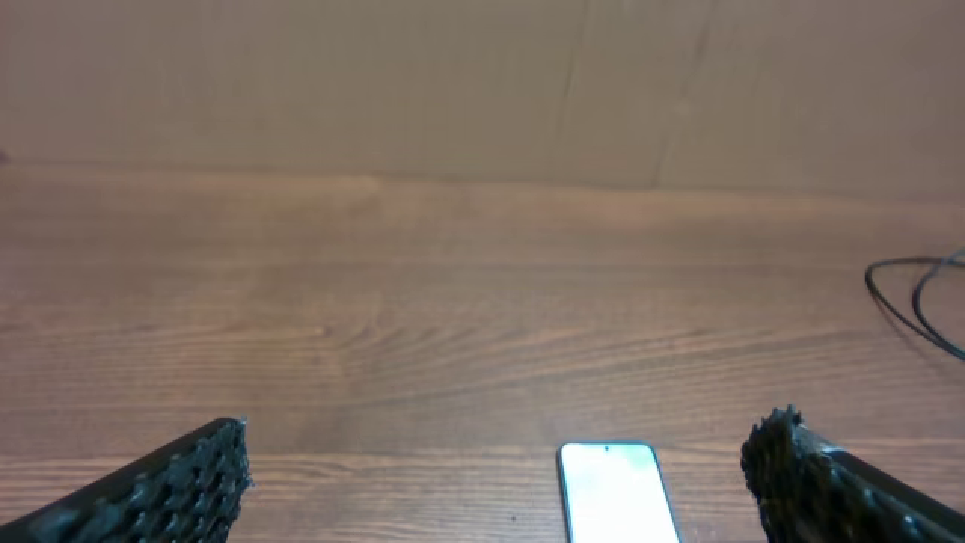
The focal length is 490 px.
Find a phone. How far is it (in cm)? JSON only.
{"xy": [611, 481], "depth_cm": 35.6}
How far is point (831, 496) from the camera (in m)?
0.068
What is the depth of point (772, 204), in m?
0.666
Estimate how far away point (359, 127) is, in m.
0.588
